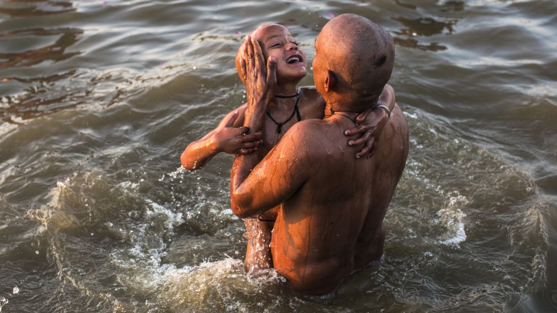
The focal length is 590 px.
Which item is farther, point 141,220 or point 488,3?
point 488,3

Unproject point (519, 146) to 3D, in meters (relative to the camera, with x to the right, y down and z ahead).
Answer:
(2.27, -0.10, 5.53)

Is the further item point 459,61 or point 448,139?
point 459,61

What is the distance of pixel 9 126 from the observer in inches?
241

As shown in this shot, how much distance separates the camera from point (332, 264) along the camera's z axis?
3.32 meters

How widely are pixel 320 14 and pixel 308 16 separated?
0.18 metres

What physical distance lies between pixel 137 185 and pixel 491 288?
3001 mm

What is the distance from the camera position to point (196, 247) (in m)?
4.34

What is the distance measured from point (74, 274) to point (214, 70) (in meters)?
3.55

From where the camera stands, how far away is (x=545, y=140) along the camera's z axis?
5.57m

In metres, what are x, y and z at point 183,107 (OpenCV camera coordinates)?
(-1.03, -0.53, 6.39)

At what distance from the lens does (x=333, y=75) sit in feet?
8.98

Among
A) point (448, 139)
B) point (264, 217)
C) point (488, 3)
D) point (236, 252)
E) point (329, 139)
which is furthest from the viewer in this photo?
point (488, 3)

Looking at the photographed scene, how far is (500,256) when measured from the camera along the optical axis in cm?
405

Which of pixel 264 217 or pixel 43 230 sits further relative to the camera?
pixel 43 230

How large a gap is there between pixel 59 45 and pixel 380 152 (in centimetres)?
633

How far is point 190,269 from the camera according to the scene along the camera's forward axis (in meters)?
4.09

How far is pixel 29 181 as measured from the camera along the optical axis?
5234 mm

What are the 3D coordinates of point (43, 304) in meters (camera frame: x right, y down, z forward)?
(-1.56, 0.98, 3.90)

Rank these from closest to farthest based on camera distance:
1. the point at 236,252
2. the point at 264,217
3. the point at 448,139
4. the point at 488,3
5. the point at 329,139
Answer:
the point at 329,139 → the point at 264,217 → the point at 236,252 → the point at 448,139 → the point at 488,3

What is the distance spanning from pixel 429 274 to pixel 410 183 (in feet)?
4.08

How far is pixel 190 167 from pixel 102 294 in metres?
1.23

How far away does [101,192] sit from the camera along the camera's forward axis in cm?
502
